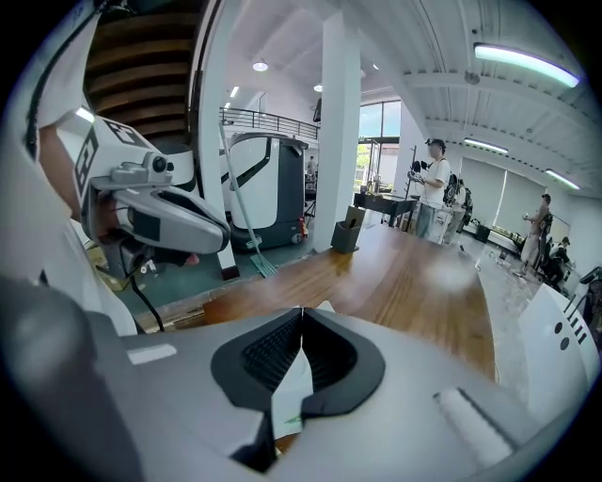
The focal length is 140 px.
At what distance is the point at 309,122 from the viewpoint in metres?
5.734

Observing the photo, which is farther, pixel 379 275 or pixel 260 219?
pixel 260 219

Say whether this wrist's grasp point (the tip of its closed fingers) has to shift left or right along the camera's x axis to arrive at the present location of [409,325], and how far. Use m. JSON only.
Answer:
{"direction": "right", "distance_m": 0.237}

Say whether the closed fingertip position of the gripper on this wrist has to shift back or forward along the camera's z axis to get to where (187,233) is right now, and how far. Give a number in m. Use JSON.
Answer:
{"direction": "back", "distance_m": 0.019}

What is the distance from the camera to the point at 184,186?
103.3 cm

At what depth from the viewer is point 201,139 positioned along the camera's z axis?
55.3 centimetres

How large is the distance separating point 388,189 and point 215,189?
5755 mm

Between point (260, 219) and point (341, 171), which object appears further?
point (260, 219)

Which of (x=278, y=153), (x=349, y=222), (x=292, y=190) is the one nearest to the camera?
(x=349, y=222)

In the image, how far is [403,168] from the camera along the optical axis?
4.148m

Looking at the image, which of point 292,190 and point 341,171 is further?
point 292,190

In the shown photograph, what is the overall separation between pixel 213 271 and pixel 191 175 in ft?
3.032

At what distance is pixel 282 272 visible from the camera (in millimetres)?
397

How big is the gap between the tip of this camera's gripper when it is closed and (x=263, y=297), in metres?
0.234

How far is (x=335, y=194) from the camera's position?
1031 millimetres

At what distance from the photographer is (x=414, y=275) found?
0.388 meters

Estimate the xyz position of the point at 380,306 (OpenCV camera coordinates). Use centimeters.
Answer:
(18.1, 16.0, 28.9)

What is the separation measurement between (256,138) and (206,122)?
472 mm

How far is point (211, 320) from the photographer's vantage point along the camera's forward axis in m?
0.237

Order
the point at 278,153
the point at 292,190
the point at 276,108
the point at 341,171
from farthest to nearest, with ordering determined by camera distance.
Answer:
the point at 276,108 → the point at 292,190 → the point at 278,153 → the point at 341,171

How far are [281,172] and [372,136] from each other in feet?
19.886

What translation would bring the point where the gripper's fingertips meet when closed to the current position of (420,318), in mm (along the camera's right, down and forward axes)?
(278, 132, 137)

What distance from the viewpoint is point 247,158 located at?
3.237ft

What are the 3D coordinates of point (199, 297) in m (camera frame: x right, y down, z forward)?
(-0.655, 0.376, 0.749)

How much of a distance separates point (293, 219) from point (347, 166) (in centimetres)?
67.6

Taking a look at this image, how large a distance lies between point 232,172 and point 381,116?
670.8 cm

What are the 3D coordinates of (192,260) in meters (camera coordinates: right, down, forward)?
(-0.124, 0.025, 0.135)
